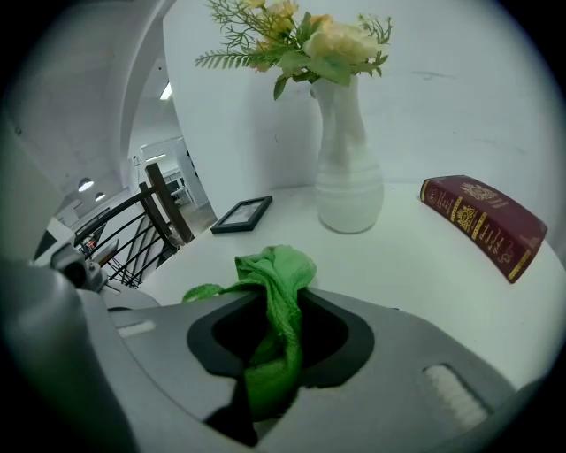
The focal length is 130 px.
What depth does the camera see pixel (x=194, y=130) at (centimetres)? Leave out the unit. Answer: 49
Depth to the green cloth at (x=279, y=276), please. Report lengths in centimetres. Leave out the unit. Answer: 10
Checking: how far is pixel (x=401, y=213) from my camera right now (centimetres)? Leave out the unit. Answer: 18
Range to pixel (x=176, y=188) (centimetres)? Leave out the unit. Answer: 395
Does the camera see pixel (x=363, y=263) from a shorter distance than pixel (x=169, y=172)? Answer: yes
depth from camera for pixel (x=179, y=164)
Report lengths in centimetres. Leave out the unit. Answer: 339
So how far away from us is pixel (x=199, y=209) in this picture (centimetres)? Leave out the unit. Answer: 387
